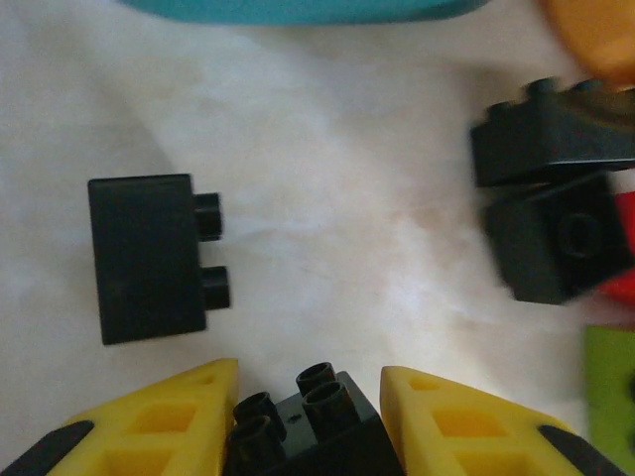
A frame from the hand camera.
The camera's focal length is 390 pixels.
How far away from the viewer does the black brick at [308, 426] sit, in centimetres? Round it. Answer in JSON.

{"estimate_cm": 8}

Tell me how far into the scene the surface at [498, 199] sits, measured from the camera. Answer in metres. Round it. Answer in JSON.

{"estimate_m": 0.13}

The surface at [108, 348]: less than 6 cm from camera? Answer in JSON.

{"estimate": false}

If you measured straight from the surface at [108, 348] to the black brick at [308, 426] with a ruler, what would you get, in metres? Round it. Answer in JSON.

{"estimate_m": 0.06}

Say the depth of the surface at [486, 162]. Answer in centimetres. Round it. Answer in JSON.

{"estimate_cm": 12}

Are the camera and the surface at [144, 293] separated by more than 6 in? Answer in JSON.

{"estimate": false}

